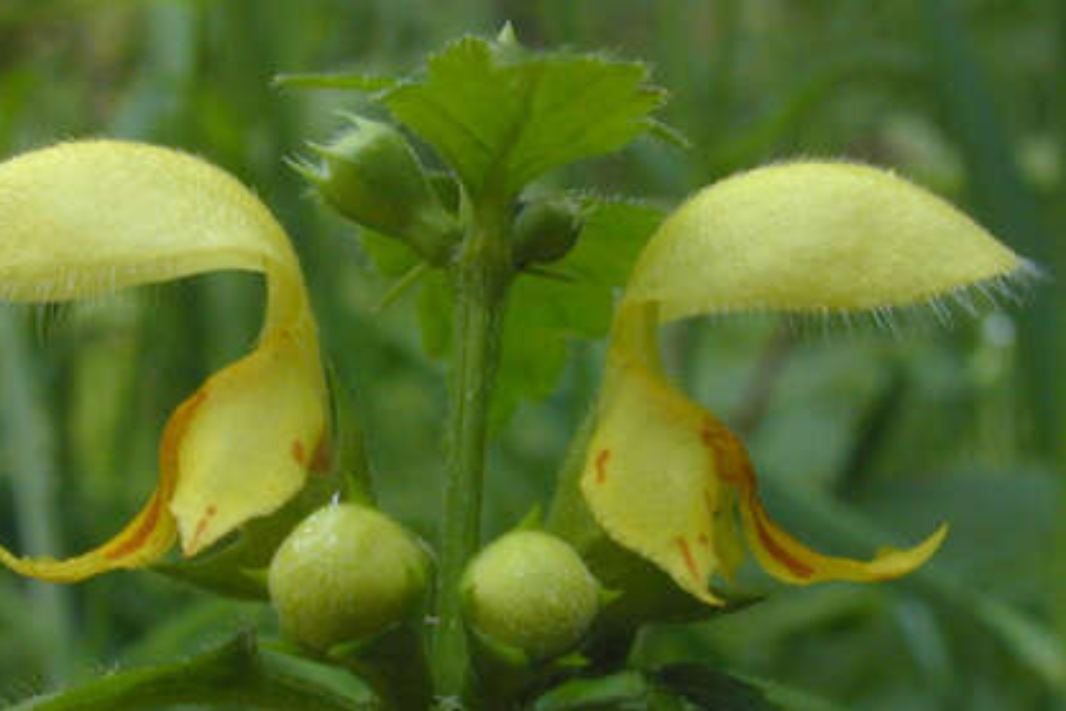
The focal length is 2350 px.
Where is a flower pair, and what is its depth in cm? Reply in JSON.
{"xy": [282, 377], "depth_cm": 7.6}
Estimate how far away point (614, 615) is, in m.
0.075
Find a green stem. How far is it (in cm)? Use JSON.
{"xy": [471, 423], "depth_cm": 7.6}
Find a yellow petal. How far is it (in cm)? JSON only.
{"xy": [85, 223], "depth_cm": 7.4}
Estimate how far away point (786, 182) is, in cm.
7.5
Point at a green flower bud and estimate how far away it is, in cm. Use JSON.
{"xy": [382, 187], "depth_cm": 7.7}
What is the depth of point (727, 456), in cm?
7.5
